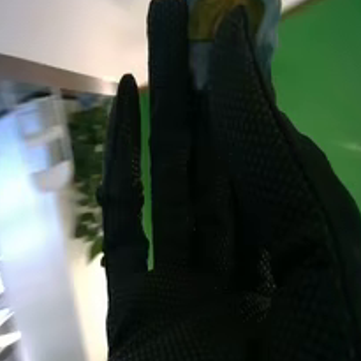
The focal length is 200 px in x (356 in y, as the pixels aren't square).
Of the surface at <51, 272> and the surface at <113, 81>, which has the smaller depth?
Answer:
The surface at <113, 81>
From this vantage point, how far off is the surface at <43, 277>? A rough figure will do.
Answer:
About 2.7 m
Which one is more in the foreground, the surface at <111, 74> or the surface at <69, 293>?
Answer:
The surface at <111, 74>
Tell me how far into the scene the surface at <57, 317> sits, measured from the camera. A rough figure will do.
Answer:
About 2.8 m
